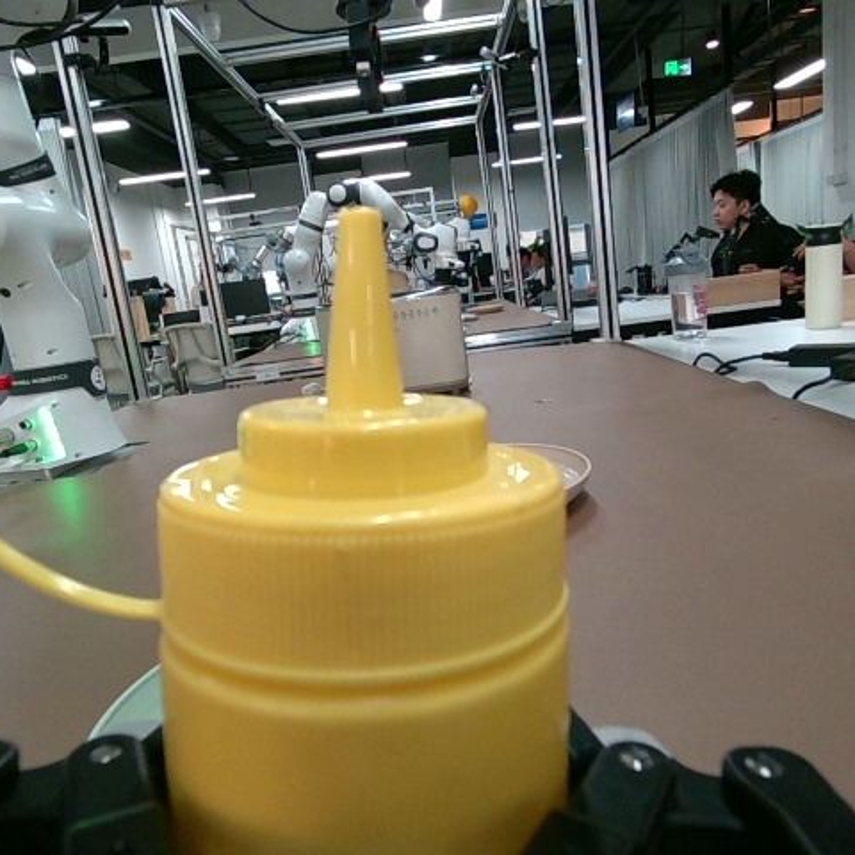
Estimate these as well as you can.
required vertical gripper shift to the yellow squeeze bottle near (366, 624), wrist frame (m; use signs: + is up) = +0.047
